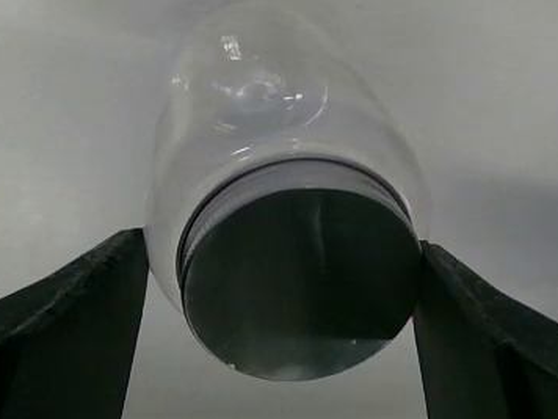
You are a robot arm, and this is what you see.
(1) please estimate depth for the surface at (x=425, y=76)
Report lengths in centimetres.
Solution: 34.2 centimetres
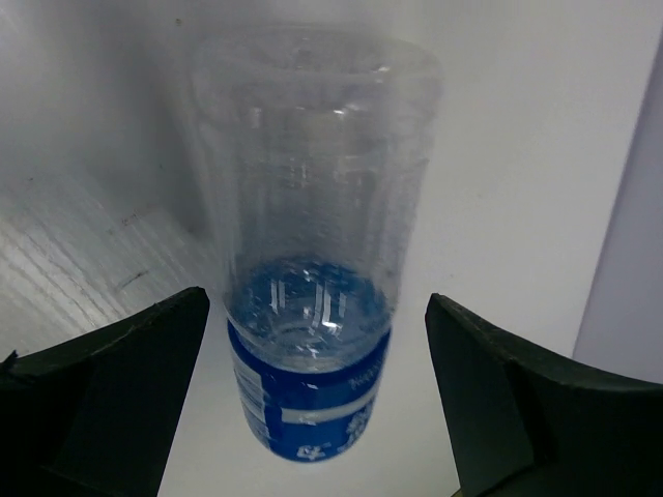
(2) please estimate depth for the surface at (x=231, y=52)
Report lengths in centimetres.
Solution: 12.1 centimetres
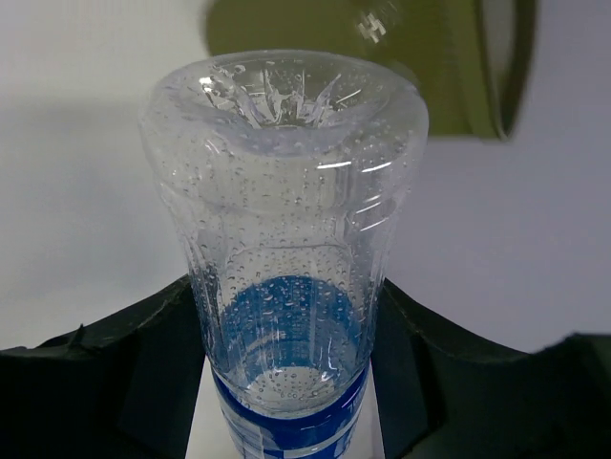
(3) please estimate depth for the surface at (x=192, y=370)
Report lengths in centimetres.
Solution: 11.7 centimetres
